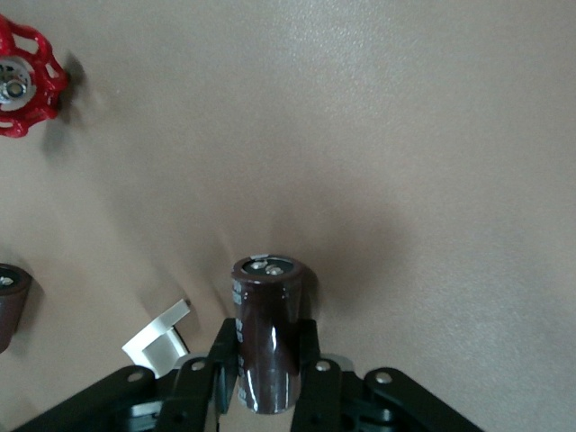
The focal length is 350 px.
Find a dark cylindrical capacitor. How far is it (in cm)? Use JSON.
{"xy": [266, 288], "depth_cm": 13.0}
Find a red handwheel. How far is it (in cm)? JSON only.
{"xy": [32, 78], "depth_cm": 14.6}
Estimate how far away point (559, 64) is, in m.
0.121
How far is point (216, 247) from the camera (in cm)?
16.4
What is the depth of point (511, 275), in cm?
13.8
